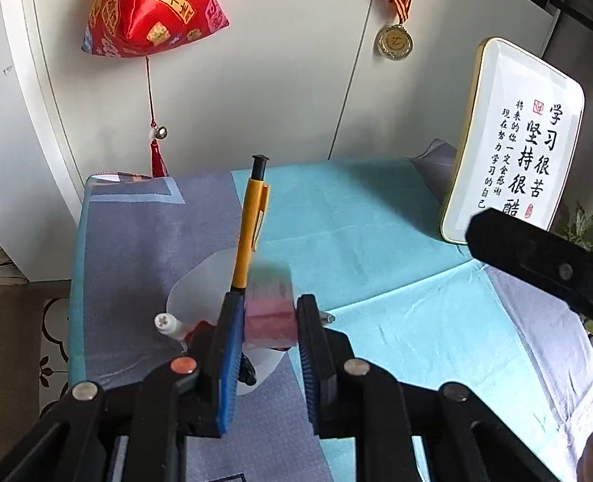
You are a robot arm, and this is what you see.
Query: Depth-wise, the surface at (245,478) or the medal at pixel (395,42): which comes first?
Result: the surface at (245,478)
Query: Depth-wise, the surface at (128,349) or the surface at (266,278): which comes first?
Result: the surface at (266,278)
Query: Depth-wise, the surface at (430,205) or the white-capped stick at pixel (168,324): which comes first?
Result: the white-capped stick at pixel (168,324)
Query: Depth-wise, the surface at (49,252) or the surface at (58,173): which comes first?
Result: the surface at (58,173)
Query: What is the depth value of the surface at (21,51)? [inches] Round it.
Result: approx. 11 inches
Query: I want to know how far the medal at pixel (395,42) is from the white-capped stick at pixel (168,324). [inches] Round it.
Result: approx. 22 inches
